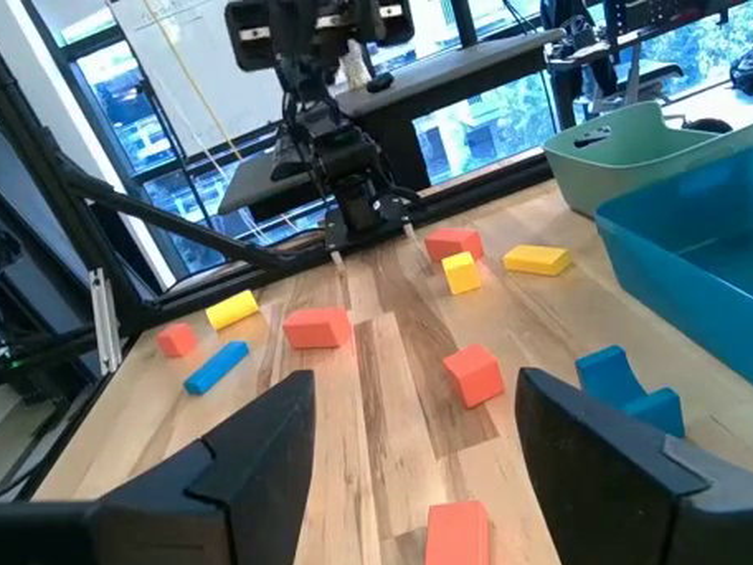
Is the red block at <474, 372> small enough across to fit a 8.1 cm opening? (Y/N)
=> Y
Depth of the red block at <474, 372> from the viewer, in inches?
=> 14.6 in
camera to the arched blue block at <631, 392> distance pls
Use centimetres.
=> 32.2 cm
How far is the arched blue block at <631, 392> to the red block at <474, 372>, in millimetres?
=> 98 mm
